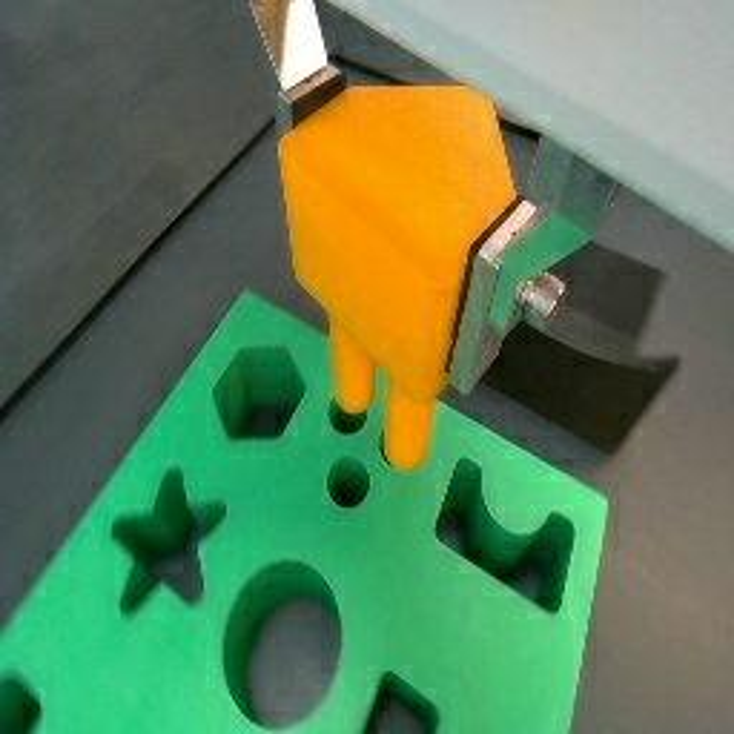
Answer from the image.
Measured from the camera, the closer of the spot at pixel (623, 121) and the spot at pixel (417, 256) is the spot at pixel (623, 121).
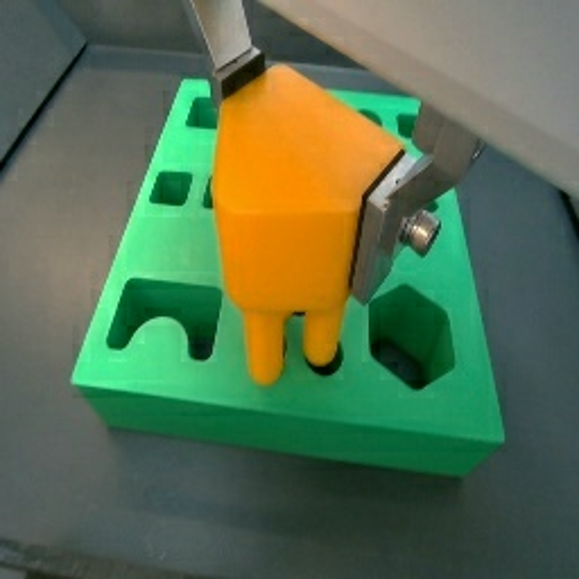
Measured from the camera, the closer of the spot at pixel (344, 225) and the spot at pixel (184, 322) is the spot at pixel (344, 225).
